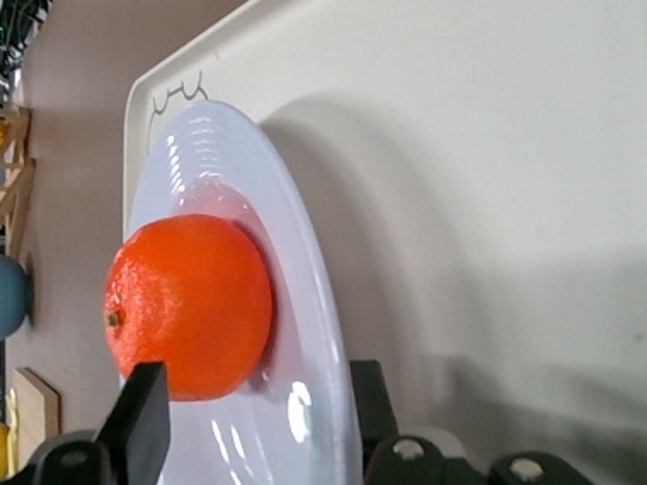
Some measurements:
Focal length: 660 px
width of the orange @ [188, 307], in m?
Something like 0.065 metres.

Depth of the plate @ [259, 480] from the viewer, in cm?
That's 25.4 centimetres.

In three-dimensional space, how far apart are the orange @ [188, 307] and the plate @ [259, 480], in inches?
That's roughly 3.1 inches.

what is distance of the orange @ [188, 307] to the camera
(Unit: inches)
Close to 9.3 inches.

